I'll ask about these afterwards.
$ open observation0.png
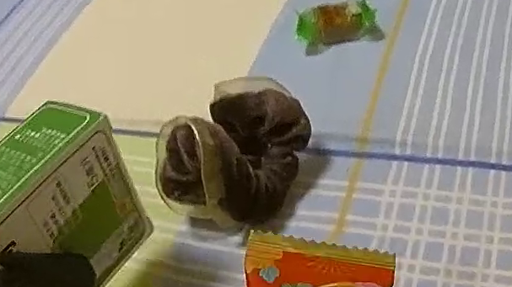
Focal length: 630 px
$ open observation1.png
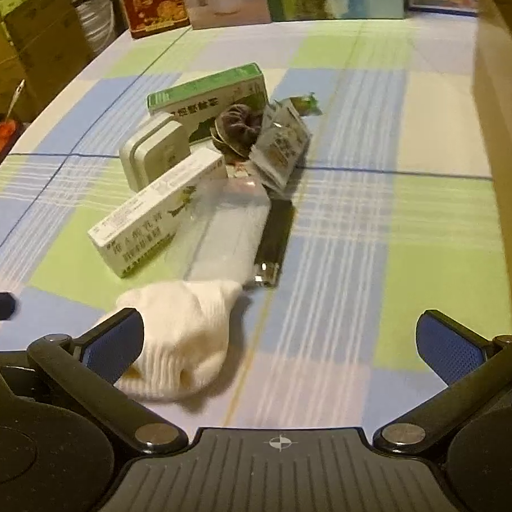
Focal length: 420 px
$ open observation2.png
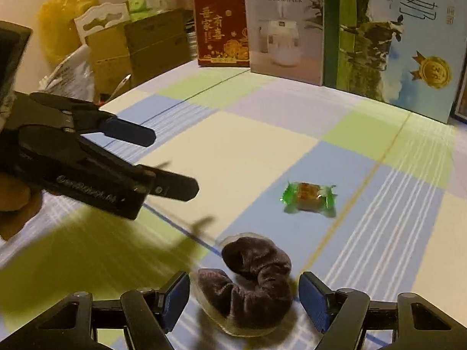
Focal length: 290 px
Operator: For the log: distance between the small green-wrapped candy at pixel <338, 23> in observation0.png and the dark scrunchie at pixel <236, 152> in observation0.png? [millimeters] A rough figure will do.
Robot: 118
